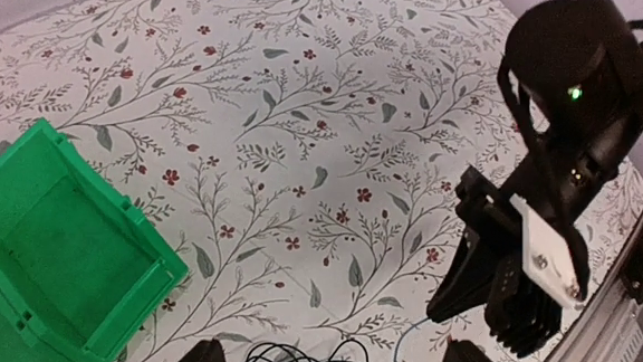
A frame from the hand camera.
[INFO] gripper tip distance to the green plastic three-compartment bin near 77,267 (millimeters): 301
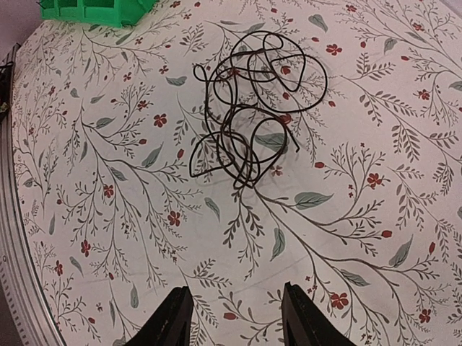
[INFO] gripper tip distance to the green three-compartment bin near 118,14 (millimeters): 355
